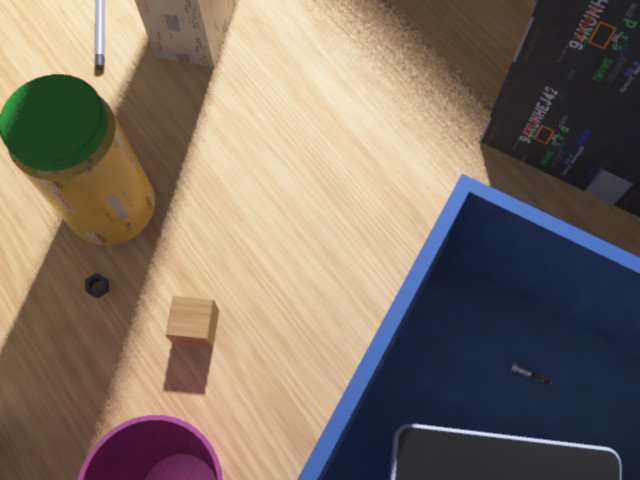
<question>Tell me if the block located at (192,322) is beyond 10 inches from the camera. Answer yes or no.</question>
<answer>yes</answer>
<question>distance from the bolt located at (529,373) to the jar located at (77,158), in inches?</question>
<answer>roughly 13.7 inches</answer>
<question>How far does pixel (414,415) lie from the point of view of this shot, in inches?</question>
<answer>roughly 19.6 inches</answer>
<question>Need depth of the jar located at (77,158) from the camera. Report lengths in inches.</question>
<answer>roughly 16.9 inches</answer>
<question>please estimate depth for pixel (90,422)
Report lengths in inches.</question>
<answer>roughly 19.7 inches</answer>
